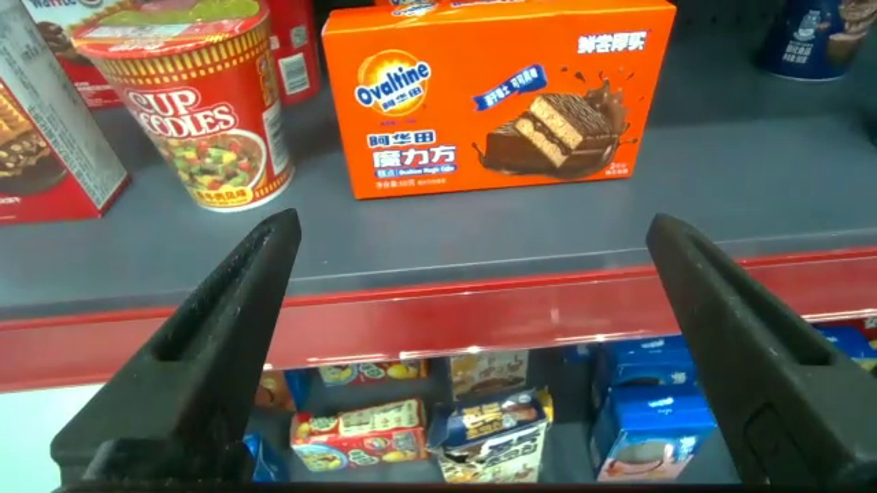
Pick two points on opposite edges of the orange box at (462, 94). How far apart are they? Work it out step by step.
Real size ~ 17.1 cm
Edges: (335, 105), (656, 79)
Size in pixels = sqrt((656 - 335)**2 + (105 - 79)**2) = 322 px
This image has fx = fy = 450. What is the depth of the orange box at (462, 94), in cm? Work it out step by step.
Depth = focal length * real size / size in pixels = 450 * 17.1 / 322 = 23.9 cm
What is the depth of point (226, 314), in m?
0.08
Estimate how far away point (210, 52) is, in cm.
21.3
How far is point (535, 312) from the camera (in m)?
0.24
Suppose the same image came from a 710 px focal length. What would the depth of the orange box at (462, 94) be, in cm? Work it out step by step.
Depth = focal length * real size / size in pixels = 710 * 17.1 / 322 = 37.7 cm
